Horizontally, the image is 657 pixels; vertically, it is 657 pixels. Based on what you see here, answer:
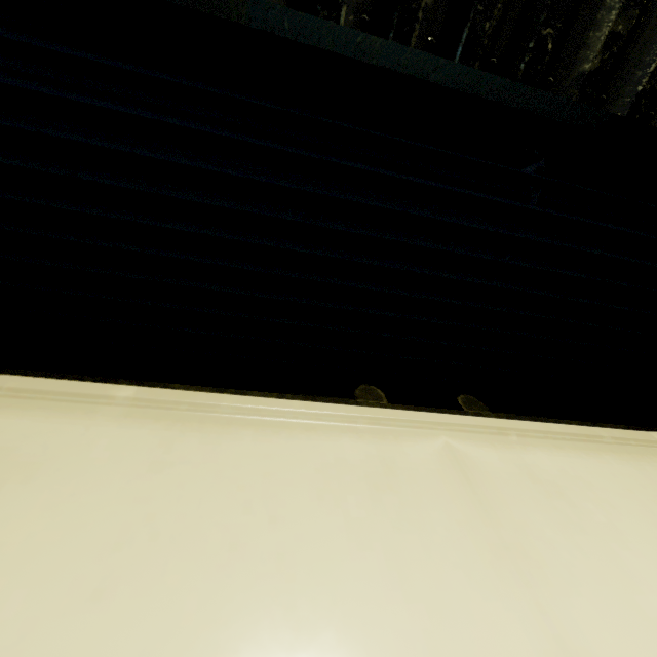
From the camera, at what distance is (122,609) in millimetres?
432

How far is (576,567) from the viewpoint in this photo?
0.62 meters

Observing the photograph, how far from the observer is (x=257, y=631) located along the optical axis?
44cm

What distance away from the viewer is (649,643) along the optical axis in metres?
0.53

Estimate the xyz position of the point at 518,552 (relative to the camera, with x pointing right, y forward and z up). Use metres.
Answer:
(0.36, 0.62, -0.42)

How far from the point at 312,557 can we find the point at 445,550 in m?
0.25

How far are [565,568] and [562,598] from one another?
0.07m

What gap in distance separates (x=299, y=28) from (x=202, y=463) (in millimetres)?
905

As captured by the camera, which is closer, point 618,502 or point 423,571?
point 423,571

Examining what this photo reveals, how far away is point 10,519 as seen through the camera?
0.50 m

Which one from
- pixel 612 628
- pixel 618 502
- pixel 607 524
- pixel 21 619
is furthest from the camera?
pixel 618 502

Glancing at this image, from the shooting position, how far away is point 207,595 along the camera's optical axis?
463 mm

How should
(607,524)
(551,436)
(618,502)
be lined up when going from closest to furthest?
(607,524) → (618,502) → (551,436)

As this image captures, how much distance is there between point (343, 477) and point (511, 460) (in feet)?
1.54

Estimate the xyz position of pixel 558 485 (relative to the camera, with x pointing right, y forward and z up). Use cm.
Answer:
(56, 80, -38)

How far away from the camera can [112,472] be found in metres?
0.60

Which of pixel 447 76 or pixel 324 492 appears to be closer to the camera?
pixel 324 492

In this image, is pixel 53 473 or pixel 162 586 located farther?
pixel 53 473

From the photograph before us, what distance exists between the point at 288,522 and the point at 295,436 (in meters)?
0.20

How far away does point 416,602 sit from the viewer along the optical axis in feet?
1.68

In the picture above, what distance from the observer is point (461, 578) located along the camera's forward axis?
0.56 meters

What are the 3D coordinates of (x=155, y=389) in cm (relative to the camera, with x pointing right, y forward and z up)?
(-41, 78, -15)

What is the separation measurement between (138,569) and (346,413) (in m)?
0.51
